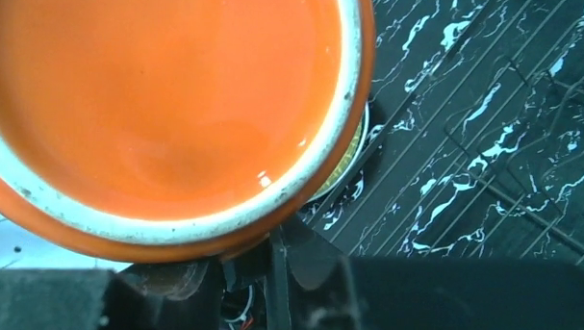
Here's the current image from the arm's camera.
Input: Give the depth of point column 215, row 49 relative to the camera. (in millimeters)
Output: 93mm
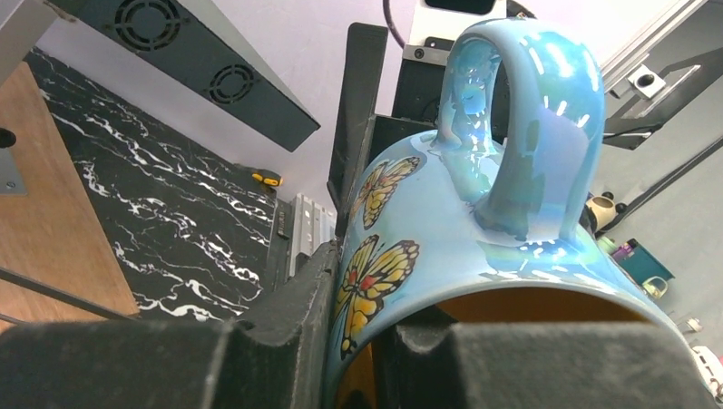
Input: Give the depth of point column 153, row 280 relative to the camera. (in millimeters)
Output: 479mm
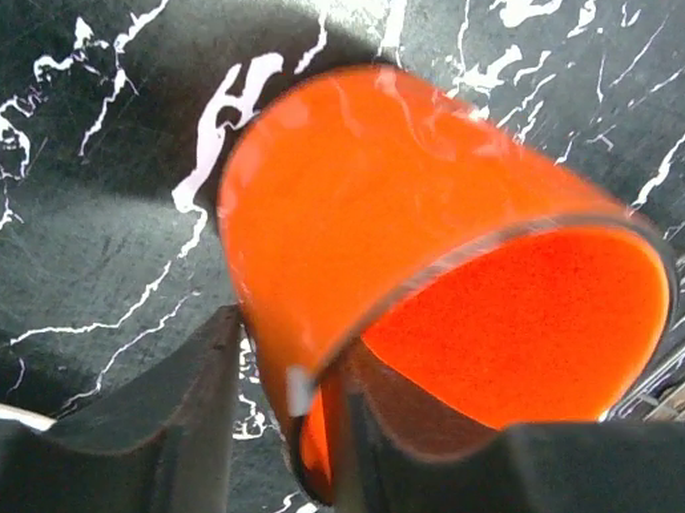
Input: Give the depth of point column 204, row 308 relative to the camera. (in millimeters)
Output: 191mm
